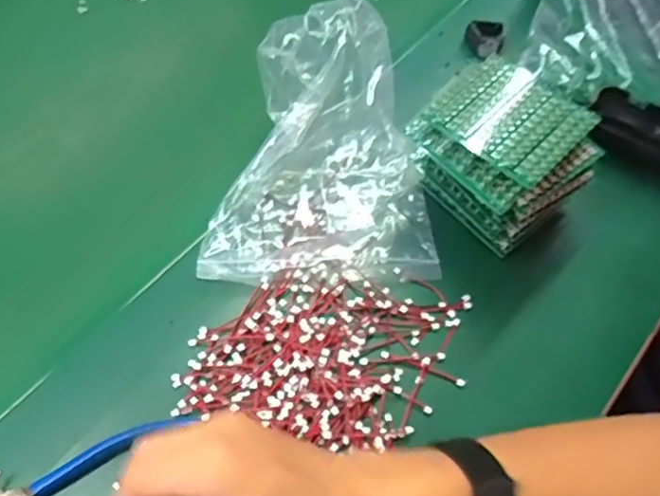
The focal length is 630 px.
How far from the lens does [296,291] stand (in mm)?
444

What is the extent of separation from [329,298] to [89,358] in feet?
2.411

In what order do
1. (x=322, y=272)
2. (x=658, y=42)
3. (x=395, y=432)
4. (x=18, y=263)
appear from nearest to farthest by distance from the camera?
1. (x=395, y=432)
2. (x=322, y=272)
3. (x=658, y=42)
4. (x=18, y=263)

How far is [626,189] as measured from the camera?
52.6 cm

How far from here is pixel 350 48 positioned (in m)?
0.477

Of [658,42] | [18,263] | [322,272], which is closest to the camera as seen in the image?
[322,272]

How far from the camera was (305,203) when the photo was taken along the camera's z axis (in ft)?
1.573

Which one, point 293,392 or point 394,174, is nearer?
point 293,392

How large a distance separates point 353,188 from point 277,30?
135 mm

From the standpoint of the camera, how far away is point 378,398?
407 mm

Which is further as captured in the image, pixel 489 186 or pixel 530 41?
pixel 530 41

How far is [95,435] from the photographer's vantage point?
95.2cm

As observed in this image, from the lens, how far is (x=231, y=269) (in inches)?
17.50

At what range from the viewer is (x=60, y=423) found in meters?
0.935

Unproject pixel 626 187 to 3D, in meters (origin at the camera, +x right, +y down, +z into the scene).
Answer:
(0.239, -0.048, 0.527)

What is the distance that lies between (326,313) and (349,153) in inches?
5.25

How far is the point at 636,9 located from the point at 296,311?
40.4 cm

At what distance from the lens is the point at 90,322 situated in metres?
1.012

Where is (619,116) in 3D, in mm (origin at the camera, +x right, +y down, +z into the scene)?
(246, -111, 557)

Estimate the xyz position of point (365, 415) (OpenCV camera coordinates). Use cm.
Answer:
(2.3, 10.9, 40.4)

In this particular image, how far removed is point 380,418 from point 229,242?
0.164m

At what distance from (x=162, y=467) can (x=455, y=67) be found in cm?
48.2
